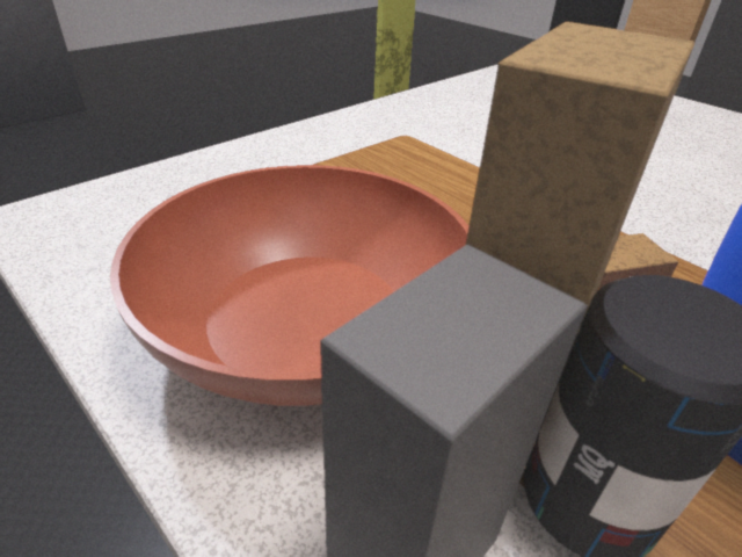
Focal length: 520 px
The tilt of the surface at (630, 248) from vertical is 90°.
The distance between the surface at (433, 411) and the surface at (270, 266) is 0.298m.
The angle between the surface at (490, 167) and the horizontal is 90°.
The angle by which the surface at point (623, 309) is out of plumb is 90°.
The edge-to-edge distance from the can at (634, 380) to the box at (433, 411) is 0.022m.
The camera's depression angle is 38°.
